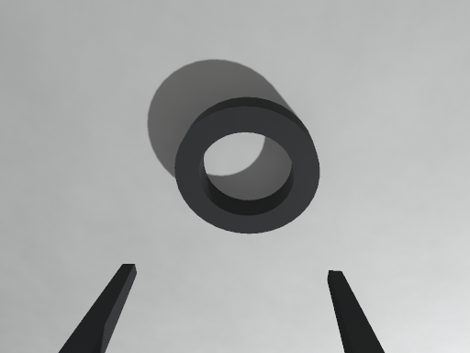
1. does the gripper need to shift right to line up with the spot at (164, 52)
no
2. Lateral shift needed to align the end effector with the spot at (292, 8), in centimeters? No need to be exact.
3 centimeters right.
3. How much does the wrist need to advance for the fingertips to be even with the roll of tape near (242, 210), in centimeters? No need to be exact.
11 centimeters in the pointing direction.
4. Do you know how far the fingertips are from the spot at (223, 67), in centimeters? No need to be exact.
Close to 15 centimeters.
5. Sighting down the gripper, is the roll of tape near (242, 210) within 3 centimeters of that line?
no
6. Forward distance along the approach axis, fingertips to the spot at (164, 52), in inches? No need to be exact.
About 5 inches along the axis.
